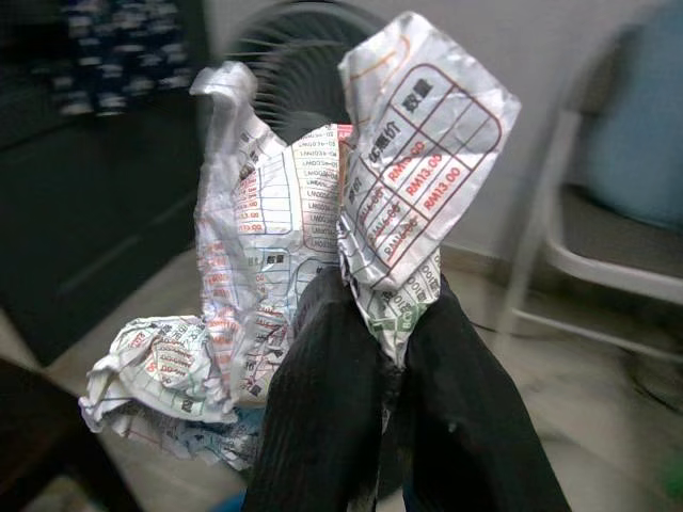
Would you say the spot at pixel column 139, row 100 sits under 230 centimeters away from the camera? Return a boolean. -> true
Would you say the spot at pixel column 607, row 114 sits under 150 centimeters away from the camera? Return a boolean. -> true
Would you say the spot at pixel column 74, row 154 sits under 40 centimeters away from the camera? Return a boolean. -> false
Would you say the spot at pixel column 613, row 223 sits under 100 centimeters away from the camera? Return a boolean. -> true
